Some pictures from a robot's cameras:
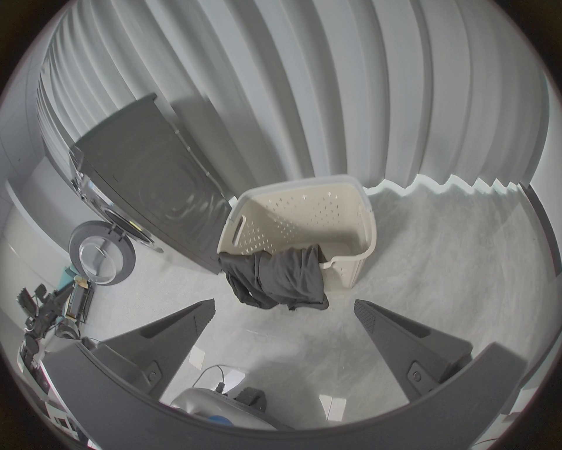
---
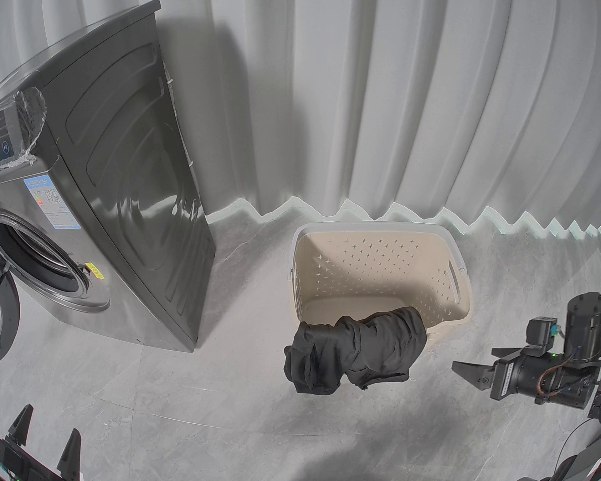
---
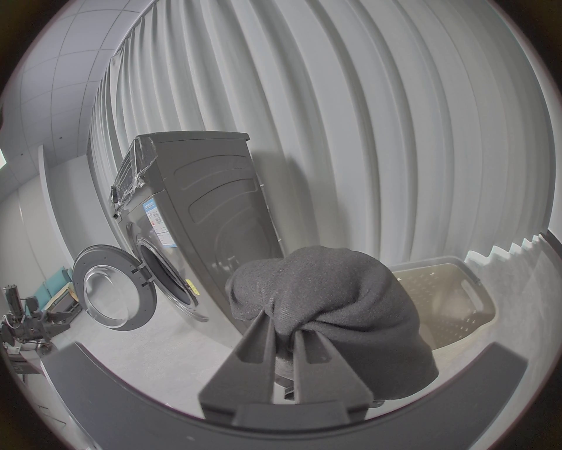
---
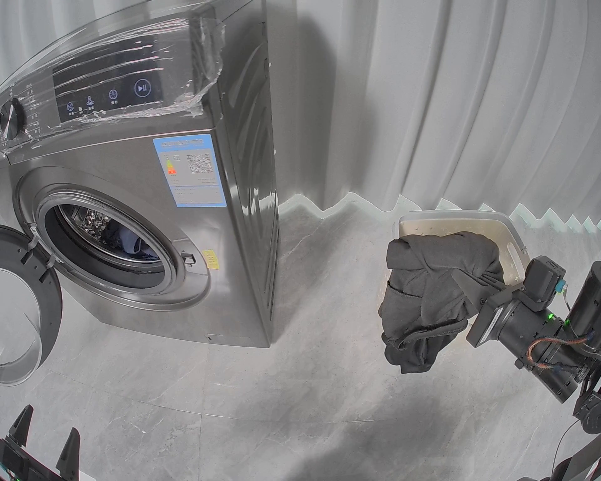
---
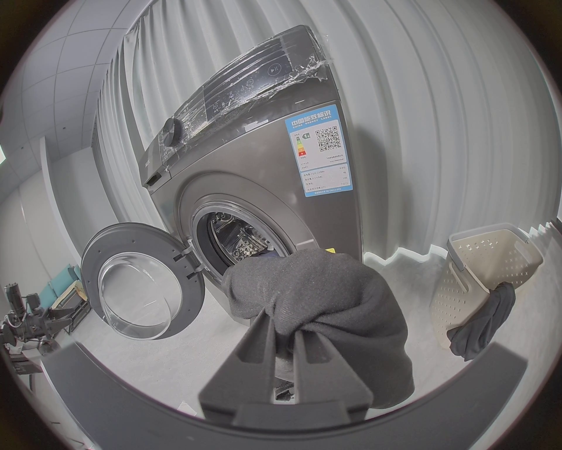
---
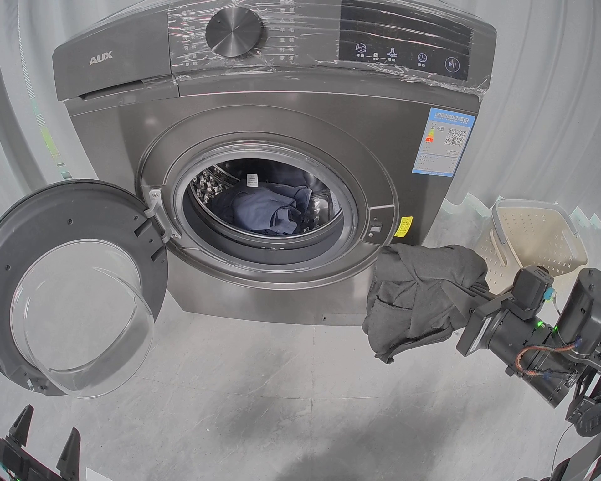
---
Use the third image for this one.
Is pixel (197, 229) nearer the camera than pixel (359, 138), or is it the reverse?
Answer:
Pixel (197, 229).
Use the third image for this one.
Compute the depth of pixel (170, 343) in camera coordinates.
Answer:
Around 0.646 m.
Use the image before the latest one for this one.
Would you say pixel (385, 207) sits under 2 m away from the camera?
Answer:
Yes.
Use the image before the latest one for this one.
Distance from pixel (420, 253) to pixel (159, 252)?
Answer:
Around 1.225 m.
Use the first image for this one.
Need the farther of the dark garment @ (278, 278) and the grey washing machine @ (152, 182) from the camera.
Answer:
The grey washing machine.
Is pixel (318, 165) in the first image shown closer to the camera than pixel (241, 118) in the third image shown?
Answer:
No.
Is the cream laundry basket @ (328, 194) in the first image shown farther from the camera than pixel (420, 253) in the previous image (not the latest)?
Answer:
No.
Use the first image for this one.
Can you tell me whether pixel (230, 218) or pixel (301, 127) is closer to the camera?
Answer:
Pixel (230, 218).
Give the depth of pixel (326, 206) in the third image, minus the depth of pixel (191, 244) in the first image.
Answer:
0.093 m.
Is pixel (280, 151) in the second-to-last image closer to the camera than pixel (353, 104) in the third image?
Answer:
Yes.
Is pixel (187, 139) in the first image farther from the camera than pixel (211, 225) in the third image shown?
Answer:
Yes.
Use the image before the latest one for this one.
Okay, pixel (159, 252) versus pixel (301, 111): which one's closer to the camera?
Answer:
Pixel (301, 111).
